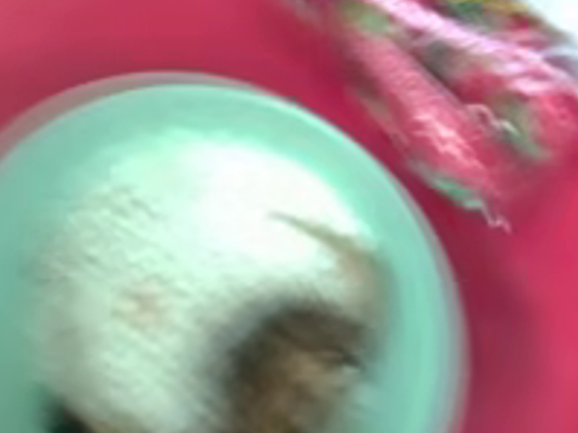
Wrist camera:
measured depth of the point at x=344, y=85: 0.251 m
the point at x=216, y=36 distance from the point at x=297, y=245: 0.059 m
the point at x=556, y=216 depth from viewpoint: 0.254 m
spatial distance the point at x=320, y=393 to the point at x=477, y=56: 0.092 m
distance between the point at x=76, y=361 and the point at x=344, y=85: 0.100 m
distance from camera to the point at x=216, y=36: 0.251 m
